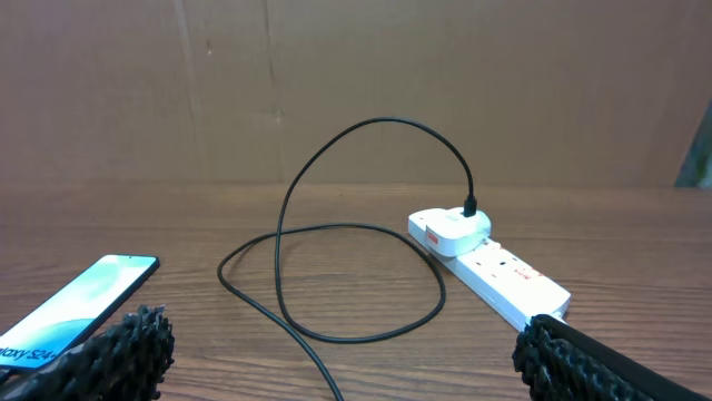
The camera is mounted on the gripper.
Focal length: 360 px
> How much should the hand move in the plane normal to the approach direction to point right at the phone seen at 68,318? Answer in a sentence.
In gripper coordinates, pointing the fingers straight at the phone seen at 68,318 calls for a shift of 27cm to the left and 18cm down.
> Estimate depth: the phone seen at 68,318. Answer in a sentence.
The estimated depth of the phone seen at 68,318 from the camera is 34cm.
